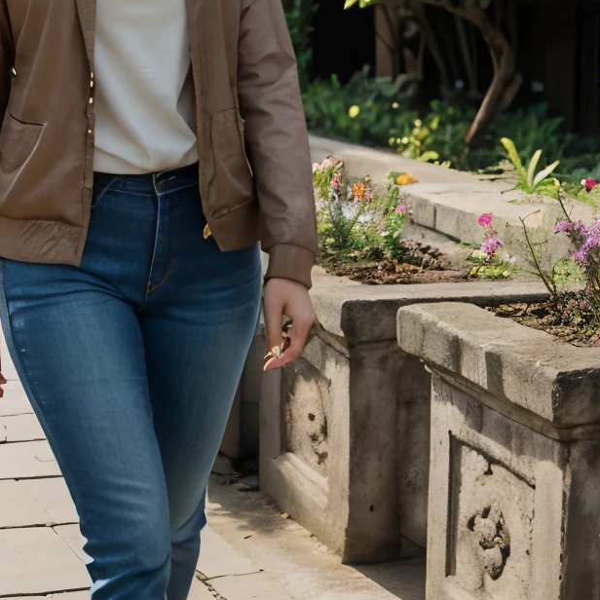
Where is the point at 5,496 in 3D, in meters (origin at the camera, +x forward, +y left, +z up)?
(4.64, 0.86, -0.57)

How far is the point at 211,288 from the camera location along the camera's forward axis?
2571mm

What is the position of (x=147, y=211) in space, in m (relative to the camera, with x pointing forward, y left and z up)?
(2.50, 0.24, 0.14)

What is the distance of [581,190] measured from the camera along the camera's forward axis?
21.8 feet

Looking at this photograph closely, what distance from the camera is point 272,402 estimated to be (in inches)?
183

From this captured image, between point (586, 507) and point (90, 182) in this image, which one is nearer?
point (90, 182)

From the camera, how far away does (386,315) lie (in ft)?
13.5

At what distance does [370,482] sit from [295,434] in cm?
45

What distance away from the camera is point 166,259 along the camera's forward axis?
8.27 ft

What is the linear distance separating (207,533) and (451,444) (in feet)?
3.47

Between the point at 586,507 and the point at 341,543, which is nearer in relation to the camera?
the point at 586,507

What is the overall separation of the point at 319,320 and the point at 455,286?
0.37 m

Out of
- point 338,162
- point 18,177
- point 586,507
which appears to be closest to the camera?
point 18,177

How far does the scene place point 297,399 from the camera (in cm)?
453

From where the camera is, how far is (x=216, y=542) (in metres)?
4.34

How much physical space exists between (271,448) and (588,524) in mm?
1653

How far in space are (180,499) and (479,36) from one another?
8.67m

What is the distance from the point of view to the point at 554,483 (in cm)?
317

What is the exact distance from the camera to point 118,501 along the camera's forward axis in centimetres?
242

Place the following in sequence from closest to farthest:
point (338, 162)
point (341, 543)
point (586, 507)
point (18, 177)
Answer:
point (18, 177)
point (586, 507)
point (341, 543)
point (338, 162)

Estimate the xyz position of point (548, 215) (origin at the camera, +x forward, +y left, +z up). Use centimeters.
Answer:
(516, -79, 27)

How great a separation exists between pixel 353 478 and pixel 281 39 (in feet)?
5.73

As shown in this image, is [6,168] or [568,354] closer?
[6,168]
